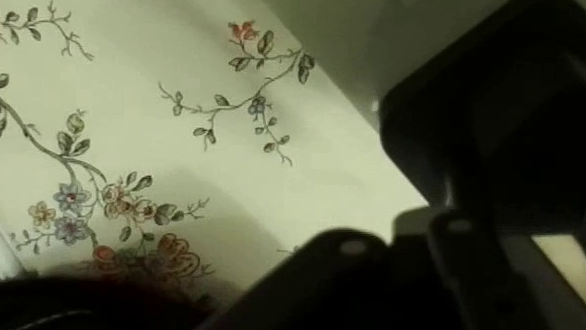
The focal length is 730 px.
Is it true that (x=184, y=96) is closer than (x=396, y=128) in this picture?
No

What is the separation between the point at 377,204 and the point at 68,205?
0.445ft

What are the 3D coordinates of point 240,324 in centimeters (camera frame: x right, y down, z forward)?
(-0.7, 2.2, 10.5)

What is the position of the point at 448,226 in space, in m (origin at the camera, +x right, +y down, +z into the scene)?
(0.027, 0.011, 0.125)

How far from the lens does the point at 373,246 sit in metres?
0.119

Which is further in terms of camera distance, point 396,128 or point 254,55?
point 254,55

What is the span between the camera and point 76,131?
32.3 cm

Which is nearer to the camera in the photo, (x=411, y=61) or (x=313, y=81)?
(x=411, y=61)

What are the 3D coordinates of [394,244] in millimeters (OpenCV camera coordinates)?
(17, 13, 125)

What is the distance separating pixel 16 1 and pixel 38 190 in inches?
3.39

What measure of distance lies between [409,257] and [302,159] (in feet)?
0.638

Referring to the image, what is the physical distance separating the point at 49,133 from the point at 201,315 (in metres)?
0.108

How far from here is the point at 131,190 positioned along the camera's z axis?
33.5cm

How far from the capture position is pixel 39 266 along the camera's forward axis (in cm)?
36.3

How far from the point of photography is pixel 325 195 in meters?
0.324

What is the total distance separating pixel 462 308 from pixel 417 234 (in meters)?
0.030

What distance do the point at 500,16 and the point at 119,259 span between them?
232 mm

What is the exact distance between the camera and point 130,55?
30.2cm

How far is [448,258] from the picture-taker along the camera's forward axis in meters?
0.115

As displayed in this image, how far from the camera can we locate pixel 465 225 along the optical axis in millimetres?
125

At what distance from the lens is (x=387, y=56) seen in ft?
0.649
